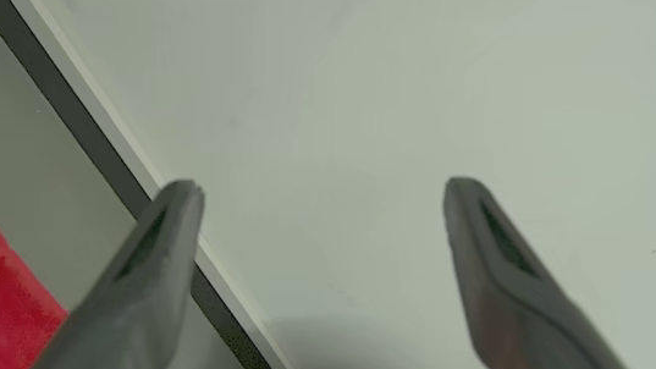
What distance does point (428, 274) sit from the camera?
780 mm

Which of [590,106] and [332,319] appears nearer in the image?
[590,106]

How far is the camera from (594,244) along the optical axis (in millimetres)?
717

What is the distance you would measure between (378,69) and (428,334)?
404mm

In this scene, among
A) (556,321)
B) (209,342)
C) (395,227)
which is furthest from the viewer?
(209,342)

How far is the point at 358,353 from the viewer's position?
0.888 m

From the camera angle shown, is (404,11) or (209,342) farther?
(209,342)

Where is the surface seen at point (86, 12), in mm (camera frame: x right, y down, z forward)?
(-259, -185, 622)

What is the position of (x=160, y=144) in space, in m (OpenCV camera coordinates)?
(-0.202, -0.048, 0.715)

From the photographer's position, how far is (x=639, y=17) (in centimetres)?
55.7

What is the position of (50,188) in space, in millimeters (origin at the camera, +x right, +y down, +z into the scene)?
(-314, 5, 666)

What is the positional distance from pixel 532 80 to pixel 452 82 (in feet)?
0.258

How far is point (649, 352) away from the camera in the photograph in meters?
0.807

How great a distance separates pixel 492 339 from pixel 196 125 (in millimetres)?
640

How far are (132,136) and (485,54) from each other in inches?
16.34

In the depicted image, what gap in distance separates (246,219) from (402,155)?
8.72 inches

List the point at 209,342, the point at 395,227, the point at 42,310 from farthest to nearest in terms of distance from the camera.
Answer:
the point at 209,342 → the point at 395,227 → the point at 42,310

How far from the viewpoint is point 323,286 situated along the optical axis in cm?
81.6

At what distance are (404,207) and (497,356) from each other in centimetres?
64.3

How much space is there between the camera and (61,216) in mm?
670

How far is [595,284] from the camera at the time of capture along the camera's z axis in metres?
0.752

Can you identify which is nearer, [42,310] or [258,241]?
[42,310]

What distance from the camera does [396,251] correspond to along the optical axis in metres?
0.762
